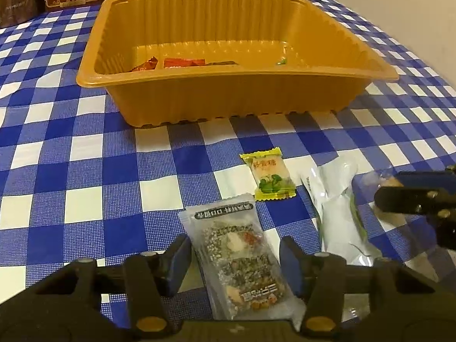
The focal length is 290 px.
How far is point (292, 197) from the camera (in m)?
0.206
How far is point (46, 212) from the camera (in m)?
0.166
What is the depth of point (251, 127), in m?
0.251
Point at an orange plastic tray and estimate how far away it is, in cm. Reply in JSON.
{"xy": [253, 30], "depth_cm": 36.1}
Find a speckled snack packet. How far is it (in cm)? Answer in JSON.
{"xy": [247, 287], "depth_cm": 13.9}
